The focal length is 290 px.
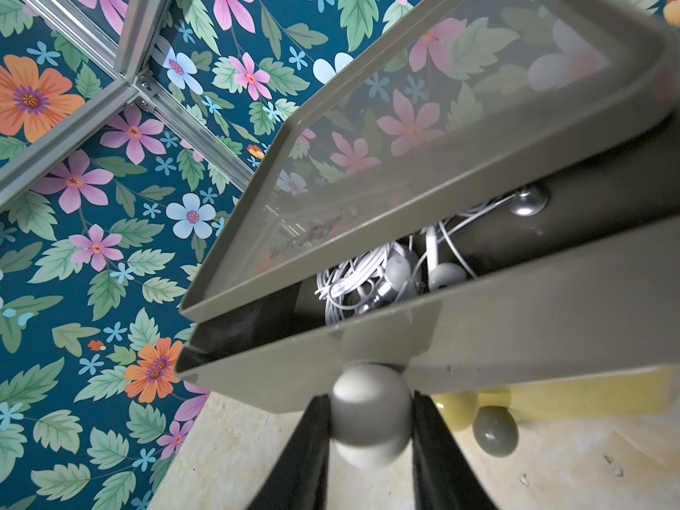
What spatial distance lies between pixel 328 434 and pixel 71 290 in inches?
23.54

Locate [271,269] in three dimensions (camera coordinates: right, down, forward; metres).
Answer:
(-0.026, 0.005, 0.113)

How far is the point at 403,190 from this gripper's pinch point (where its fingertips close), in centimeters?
6.9

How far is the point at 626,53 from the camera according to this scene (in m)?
0.060

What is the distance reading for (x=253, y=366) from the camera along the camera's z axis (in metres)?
0.126

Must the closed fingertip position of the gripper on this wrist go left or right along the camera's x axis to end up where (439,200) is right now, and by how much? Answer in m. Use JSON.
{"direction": "right", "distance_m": 0.018}

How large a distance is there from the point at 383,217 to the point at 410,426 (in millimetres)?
58

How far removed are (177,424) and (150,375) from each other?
0.108m

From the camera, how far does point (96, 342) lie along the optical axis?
52.3cm

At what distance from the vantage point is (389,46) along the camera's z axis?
20.2cm

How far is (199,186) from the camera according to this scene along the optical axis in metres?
0.635

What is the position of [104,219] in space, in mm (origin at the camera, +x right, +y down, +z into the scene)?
(-406, -59, 533)

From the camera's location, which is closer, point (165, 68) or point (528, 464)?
point (528, 464)

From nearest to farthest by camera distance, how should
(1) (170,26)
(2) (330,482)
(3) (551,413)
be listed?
(3) (551,413) → (2) (330,482) → (1) (170,26)

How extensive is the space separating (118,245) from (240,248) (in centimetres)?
51.1

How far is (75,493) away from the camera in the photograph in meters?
0.501

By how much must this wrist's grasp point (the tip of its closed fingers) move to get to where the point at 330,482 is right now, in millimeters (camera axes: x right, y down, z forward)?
(-17, 156, 186)

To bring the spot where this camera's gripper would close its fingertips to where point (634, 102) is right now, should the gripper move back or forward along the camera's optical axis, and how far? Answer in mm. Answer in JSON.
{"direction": "back", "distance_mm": 44}

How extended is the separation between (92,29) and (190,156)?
0.707 ft

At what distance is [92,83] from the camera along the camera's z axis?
0.521 m

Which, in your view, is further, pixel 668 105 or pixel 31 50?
pixel 31 50

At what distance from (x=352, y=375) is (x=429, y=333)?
0.028m

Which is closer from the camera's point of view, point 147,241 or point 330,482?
point 330,482

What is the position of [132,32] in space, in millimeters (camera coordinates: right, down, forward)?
(-286, -290, 417)

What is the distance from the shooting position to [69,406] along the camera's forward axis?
1.640 ft

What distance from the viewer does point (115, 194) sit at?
0.543 meters

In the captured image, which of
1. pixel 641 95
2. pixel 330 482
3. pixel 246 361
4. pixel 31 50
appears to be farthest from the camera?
pixel 31 50
